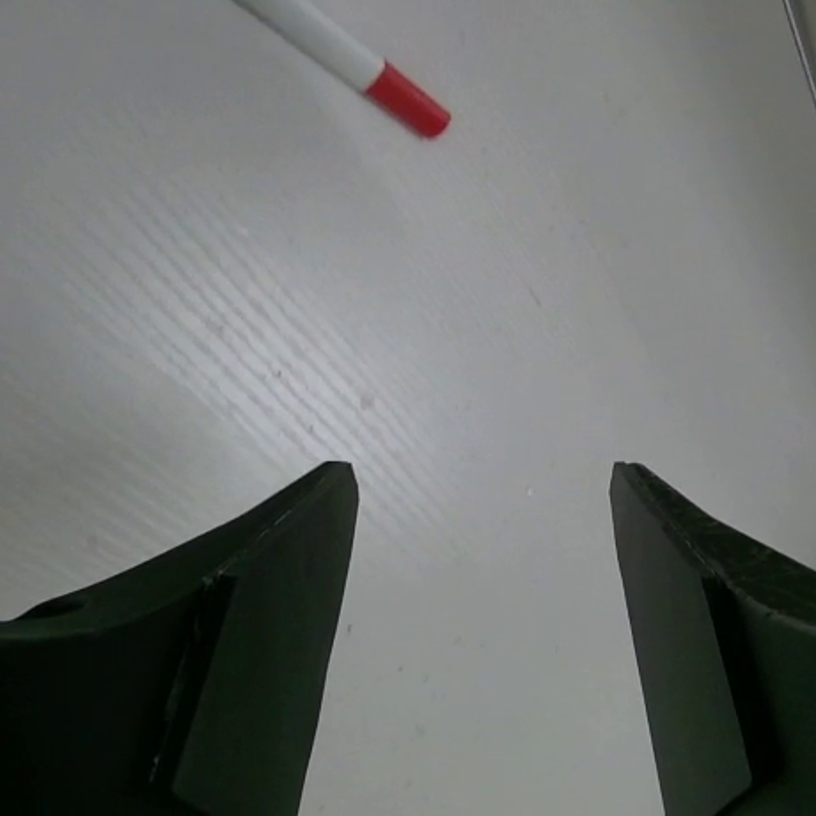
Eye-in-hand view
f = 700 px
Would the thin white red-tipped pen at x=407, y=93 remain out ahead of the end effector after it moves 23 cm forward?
No.
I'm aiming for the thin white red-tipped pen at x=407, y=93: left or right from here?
left
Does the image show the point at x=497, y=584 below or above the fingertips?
Below.
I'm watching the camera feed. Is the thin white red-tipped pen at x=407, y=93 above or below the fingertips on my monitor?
Above.
